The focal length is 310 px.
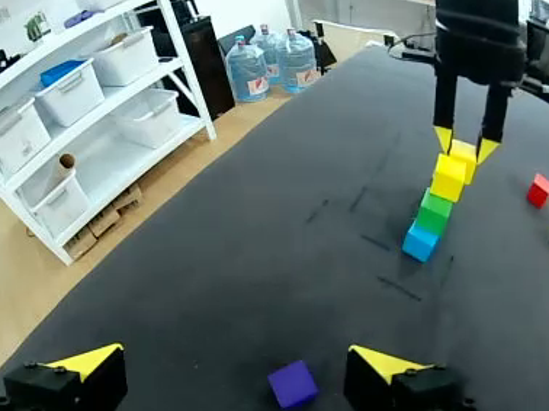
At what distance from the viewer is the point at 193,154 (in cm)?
177.4

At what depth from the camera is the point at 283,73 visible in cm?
206.2

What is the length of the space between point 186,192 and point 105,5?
1219mm

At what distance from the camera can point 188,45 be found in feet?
5.297

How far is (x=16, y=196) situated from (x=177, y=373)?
128.9 centimetres

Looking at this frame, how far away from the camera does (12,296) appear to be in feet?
3.950

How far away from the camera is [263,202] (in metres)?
0.378

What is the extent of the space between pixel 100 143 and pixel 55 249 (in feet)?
2.553

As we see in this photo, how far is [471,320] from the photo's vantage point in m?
0.239

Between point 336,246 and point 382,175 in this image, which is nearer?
point 336,246

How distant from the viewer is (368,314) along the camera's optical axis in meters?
0.264

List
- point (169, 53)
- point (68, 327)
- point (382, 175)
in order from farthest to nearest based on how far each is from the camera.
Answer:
point (169, 53) → point (382, 175) → point (68, 327)

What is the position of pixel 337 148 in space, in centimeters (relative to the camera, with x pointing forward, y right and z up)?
(43.5, 9.3, 8.3)

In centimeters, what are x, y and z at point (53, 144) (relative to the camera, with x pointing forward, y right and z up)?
(106.7, -95.2, 29.9)

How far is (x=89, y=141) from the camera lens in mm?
1639

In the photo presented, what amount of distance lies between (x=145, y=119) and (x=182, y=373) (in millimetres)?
1478

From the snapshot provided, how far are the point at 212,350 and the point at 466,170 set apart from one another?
1.007 ft

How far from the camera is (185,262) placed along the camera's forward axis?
33.1cm

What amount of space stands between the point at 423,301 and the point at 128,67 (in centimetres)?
151.5

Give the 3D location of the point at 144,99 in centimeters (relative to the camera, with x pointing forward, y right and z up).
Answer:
(159.7, -73.4, 63.9)

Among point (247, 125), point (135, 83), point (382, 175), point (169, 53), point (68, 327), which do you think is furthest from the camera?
point (247, 125)

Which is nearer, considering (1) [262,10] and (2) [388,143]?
(2) [388,143]
